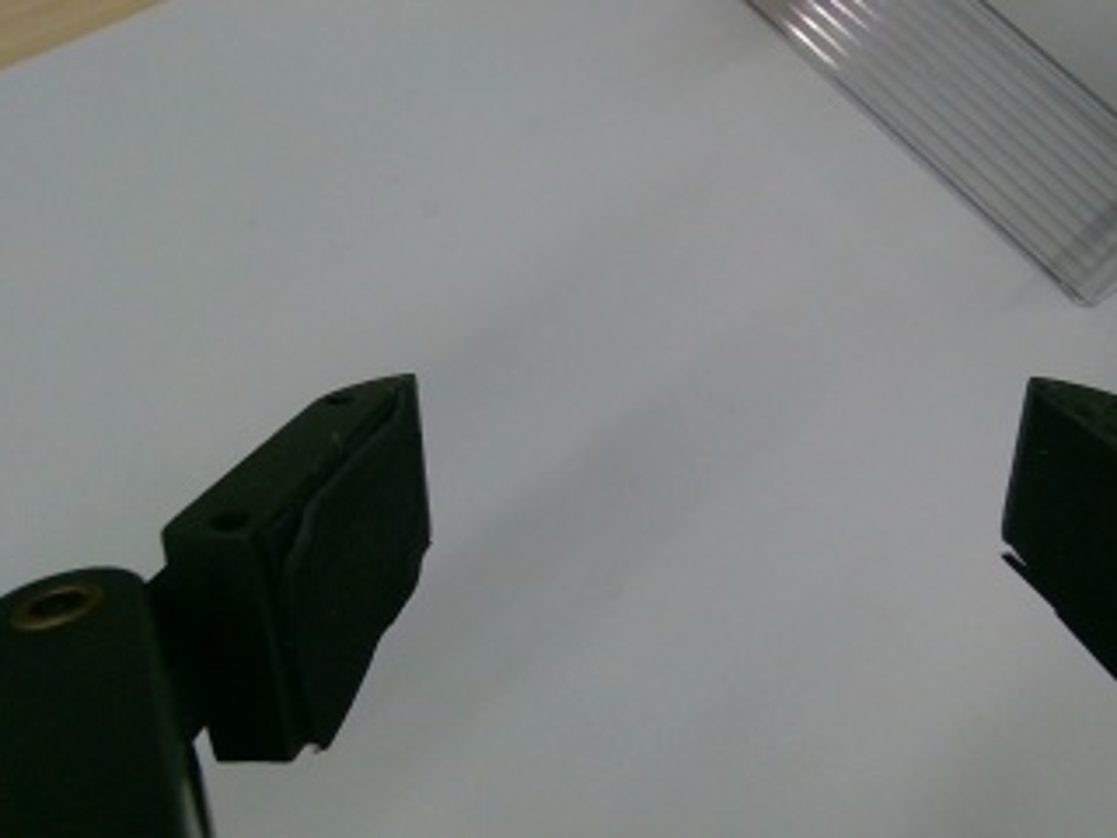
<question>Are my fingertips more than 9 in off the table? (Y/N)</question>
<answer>N</answer>
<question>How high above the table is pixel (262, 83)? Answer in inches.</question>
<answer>0.0</answer>
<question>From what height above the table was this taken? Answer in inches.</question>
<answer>10.1</answer>
